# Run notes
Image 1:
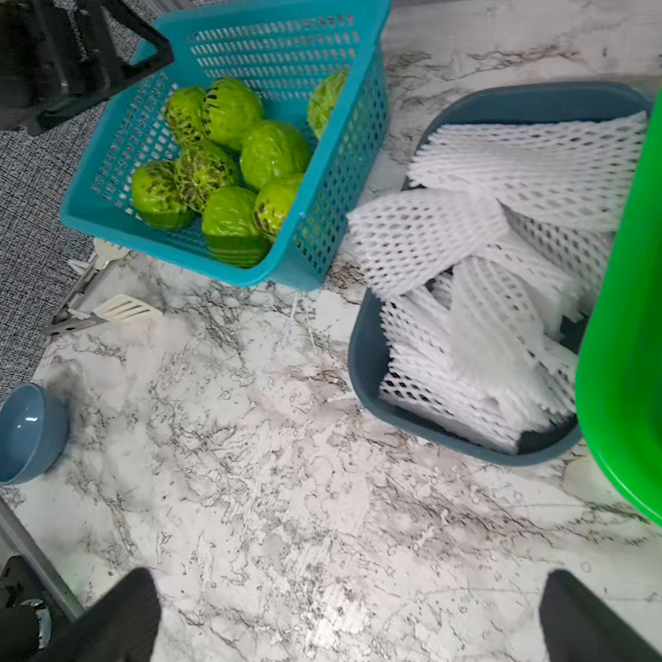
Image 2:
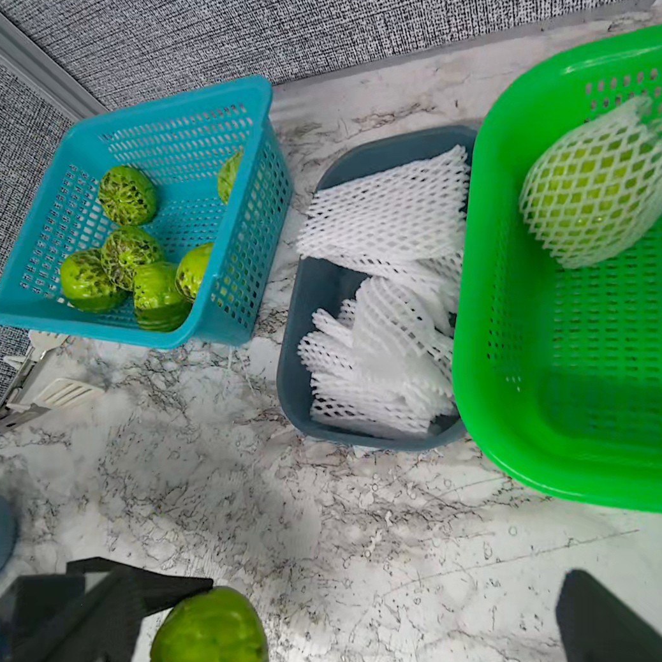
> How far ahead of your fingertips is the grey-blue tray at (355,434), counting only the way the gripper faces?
0.208 metres
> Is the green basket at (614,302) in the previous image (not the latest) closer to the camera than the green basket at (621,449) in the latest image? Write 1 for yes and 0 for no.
1
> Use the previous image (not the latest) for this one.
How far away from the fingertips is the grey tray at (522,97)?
0.337 metres
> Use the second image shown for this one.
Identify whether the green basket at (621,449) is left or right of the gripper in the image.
right
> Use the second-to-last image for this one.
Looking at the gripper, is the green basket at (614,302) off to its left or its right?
right
